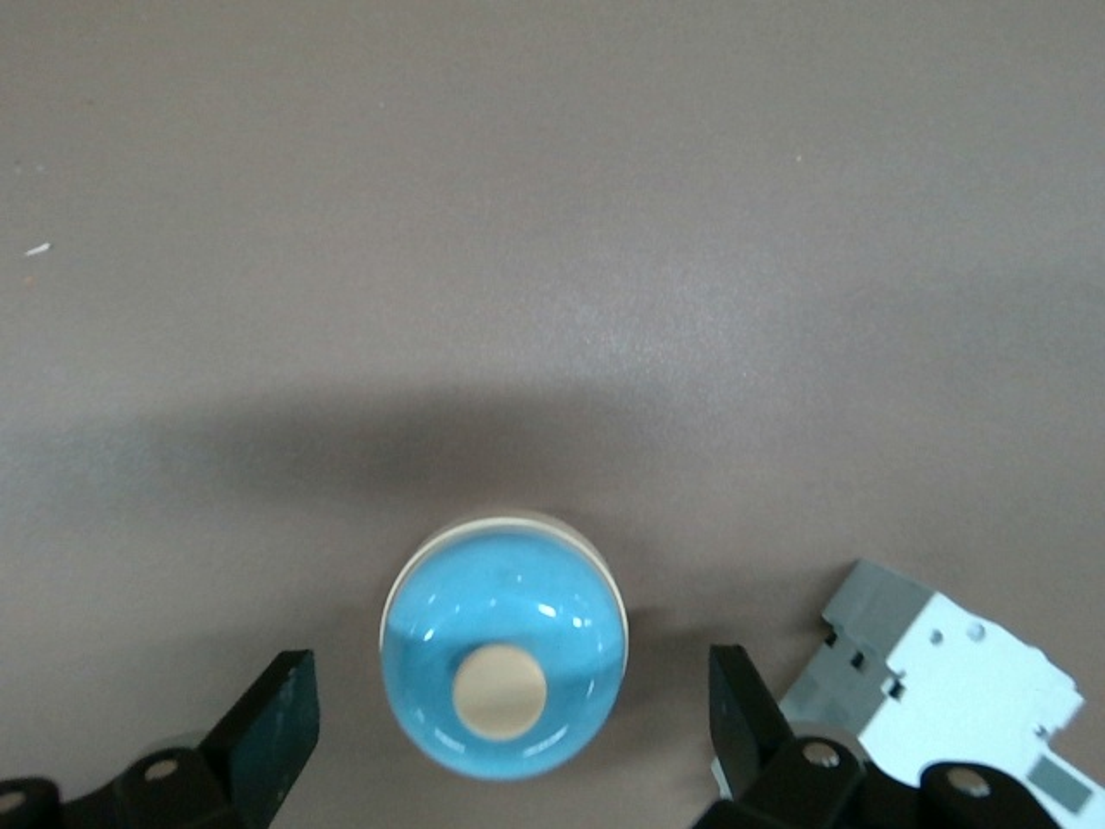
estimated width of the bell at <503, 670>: 2.2 inches
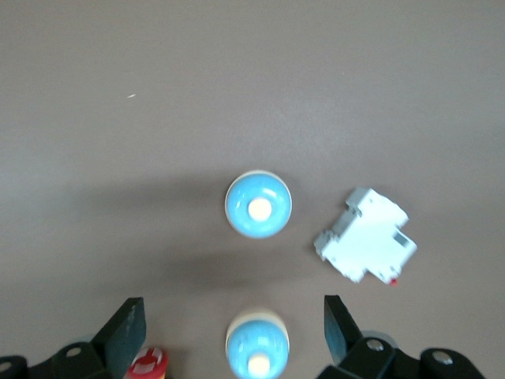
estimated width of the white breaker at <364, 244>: 2.7 inches
